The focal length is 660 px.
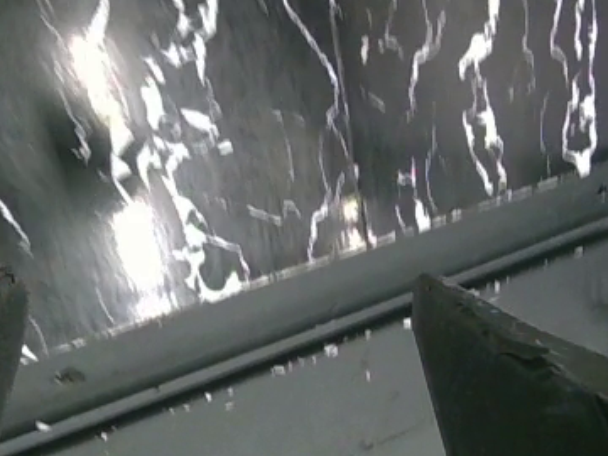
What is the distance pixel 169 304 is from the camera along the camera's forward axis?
28.0cm

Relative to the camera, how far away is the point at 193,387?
0.297 meters

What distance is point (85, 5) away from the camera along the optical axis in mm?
237

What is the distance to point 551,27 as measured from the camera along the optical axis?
0.339 meters

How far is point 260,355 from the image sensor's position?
310 millimetres

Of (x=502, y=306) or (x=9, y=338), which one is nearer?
(x=9, y=338)

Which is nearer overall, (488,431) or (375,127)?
(488,431)

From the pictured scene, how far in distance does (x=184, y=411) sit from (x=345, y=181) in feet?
0.414

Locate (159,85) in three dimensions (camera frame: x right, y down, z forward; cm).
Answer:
(-5.8, -5.7, 25.7)

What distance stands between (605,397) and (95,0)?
22.0 centimetres

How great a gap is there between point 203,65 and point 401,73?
9.5 centimetres

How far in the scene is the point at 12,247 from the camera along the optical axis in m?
0.245

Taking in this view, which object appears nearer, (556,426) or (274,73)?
(556,426)

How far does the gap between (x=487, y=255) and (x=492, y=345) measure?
0.262m

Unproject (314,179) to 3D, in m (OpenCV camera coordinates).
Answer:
(0.004, -0.022, 0.298)

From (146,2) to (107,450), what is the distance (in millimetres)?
188

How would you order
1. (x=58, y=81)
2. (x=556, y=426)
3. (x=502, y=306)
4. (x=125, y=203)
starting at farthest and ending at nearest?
(x=502, y=306) > (x=125, y=203) > (x=58, y=81) > (x=556, y=426)

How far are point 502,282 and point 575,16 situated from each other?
14.1cm

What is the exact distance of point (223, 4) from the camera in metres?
0.261

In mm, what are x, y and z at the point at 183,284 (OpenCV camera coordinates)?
(-52, 24, 280)

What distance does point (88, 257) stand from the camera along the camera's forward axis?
259 mm

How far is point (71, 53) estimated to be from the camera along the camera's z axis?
239mm

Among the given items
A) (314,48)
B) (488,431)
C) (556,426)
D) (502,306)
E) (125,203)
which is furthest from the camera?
(502,306)
